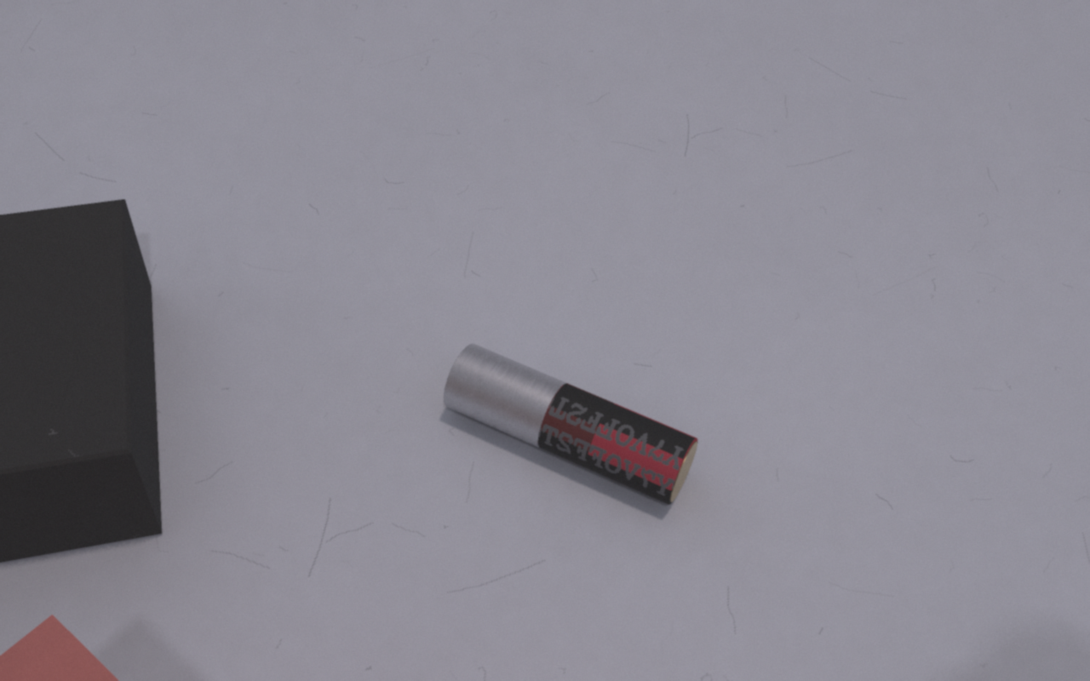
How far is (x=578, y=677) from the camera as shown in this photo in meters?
0.272

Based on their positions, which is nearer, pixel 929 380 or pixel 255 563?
pixel 255 563

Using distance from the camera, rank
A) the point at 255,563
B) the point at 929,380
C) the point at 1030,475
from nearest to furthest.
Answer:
the point at 255,563, the point at 1030,475, the point at 929,380

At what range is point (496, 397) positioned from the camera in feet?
0.997

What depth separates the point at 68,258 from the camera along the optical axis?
302 mm

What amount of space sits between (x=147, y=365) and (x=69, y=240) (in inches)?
1.48

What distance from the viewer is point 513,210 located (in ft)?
1.223

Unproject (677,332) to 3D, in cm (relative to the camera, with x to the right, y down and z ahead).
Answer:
(3.8, -0.2, 34.2)

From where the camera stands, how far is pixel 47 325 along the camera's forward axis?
0.942 feet

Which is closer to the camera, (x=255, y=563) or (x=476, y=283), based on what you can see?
(x=255, y=563)

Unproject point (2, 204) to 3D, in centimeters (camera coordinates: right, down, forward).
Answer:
(-16.7, -4.2, 36.5)

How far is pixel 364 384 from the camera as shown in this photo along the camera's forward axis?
325 mm

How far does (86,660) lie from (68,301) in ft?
0.417

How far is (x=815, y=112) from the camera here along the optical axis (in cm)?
41.2

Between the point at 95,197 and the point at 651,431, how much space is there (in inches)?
7.61

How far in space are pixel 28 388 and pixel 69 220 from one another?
0.056 metres

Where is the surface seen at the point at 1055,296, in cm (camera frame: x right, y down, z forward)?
(15.4, -1.3, 35.8)

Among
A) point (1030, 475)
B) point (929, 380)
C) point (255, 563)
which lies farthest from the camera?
point (929, 380)

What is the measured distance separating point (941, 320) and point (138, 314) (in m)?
0.226

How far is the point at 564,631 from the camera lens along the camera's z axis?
27.9cm

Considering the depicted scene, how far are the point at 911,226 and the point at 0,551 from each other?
10.87 inches

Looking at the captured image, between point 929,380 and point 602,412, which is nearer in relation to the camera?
point 602,412

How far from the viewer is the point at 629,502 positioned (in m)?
0.303
